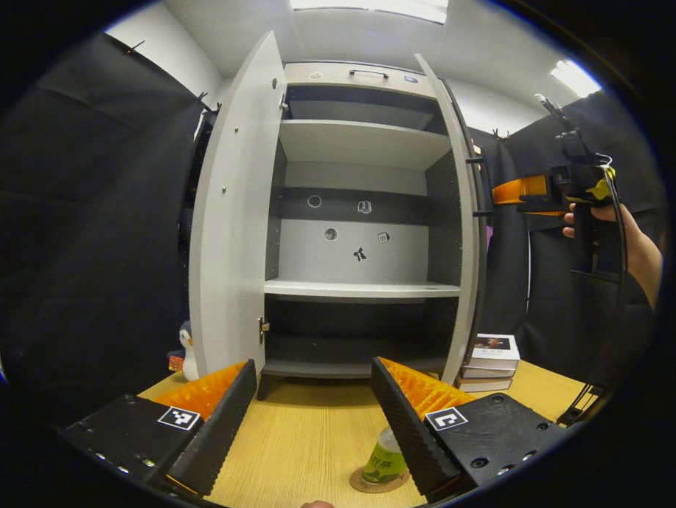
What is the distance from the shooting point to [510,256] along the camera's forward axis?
105.7 centimetres

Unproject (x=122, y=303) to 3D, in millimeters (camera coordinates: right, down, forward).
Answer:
(-766, 198, 563)

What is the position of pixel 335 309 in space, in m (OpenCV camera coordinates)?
(-0.005, 0.191, 0.705)

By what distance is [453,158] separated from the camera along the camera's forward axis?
0.546m

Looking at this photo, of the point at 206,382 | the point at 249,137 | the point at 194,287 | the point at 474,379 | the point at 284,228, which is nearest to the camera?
the point at 206,382

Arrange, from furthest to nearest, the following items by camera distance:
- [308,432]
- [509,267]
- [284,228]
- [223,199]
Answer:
[509,267] → [284,228] → [308,432] → [223,199]

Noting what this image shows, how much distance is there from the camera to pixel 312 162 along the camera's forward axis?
28.19 inches

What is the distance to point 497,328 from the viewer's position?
1054mm

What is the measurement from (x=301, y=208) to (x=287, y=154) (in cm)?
20.2

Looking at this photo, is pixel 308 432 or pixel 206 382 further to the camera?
pixel 308 432

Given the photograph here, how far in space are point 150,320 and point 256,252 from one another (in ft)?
2.443

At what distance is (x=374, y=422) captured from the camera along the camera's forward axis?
38.9 cm

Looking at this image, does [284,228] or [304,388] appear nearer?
[304,388]

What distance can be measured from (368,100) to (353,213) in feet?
1.340

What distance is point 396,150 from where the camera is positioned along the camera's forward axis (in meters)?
0.615

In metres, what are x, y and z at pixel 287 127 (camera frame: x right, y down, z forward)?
(-0.120, -0.362, 0.504)

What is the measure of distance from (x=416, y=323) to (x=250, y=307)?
0.576m

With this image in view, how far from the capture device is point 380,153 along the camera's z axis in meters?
0.644

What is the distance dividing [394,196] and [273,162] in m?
0.431

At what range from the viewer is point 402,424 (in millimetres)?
80

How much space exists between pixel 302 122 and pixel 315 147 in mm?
128

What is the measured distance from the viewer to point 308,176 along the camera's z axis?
716 millimetres

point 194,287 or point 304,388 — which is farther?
point 304,388
